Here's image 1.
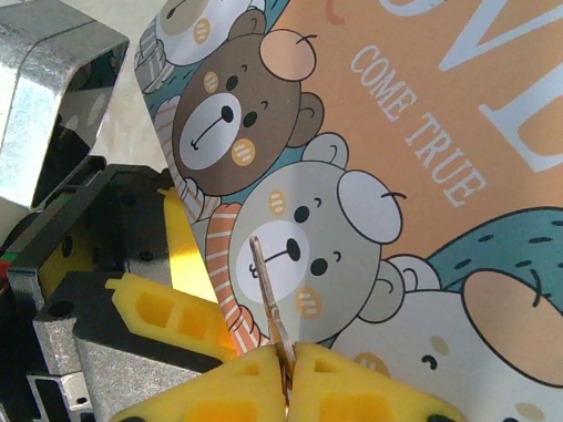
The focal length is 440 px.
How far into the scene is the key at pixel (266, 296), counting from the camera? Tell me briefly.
Around 0.102m.
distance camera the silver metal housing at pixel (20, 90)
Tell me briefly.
Roughly 0.086m from the viewpoint.
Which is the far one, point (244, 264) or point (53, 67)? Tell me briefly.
The more distant is point (244, 264).
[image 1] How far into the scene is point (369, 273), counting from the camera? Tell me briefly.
0.093m from the camera.
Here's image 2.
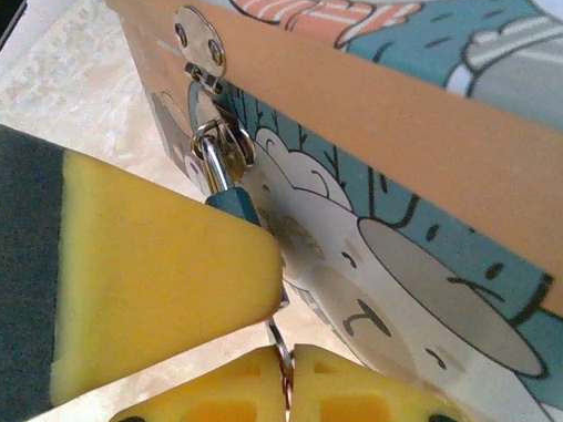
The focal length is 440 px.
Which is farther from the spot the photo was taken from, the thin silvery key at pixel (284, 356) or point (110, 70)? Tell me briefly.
The more distant is point (110, 70).
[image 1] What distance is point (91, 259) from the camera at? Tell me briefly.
Approximately 0.145m.
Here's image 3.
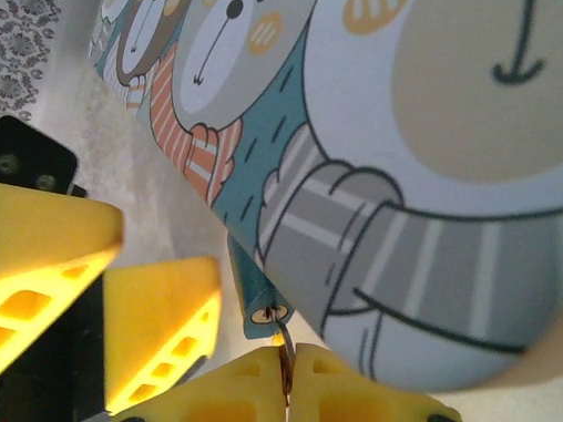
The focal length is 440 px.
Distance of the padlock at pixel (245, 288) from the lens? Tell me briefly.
The padlock at pixel (245, 288) sits about 0.094m away.
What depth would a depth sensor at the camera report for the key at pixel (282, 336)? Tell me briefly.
Roughly 0.093m from the viewpoint.
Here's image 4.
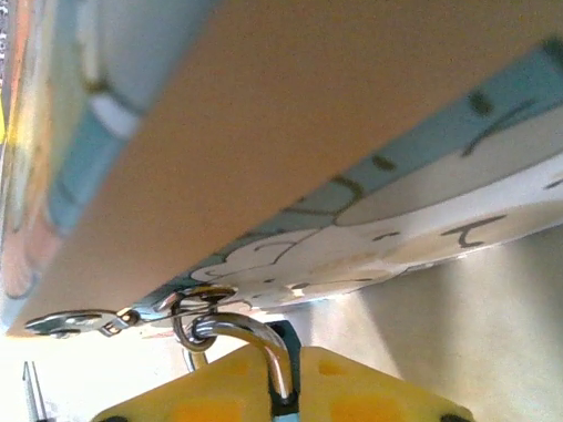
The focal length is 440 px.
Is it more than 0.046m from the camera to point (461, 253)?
Yes
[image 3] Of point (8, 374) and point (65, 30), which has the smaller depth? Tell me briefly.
Point (8, 374), I think.
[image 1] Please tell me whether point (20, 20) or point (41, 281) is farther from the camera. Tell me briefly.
Point (41, 281), by depth.
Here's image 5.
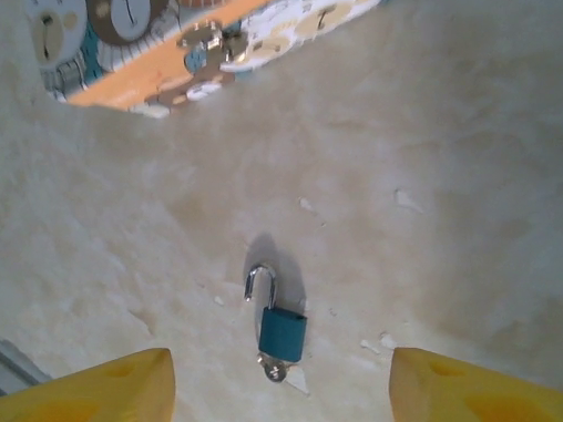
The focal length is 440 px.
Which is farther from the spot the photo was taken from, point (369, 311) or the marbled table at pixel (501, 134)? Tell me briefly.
Point (369, 311) is deeper.
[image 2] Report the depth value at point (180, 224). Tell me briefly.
Close to 0.070m.
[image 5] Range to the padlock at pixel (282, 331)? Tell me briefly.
The camera is 0.234m from the padlock at pixel (282, 331).
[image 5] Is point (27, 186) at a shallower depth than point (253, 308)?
No
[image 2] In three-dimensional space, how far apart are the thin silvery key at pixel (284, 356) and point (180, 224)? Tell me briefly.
Just about 0.035m.
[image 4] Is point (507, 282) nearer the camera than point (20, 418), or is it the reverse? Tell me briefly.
The nearer one is point (507, 282).
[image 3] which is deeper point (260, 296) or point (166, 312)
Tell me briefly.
Point (166, 312).
